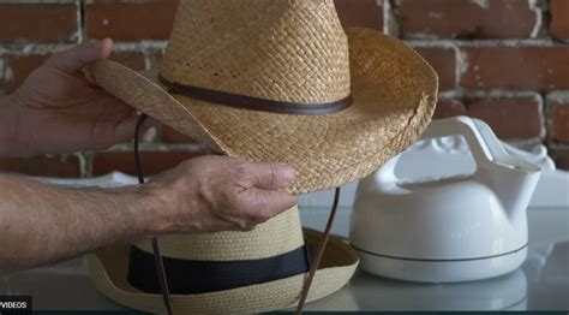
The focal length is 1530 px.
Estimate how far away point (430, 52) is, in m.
2.10
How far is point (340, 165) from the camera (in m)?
1.57
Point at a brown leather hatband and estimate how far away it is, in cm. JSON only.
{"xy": [257, 101], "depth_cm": 158.9}
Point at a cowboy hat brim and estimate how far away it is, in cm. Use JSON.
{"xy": [304, 136], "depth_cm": 157.4}
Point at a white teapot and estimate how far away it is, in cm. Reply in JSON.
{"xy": [445, 215], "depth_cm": 174.8}
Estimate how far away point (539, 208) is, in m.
2.11
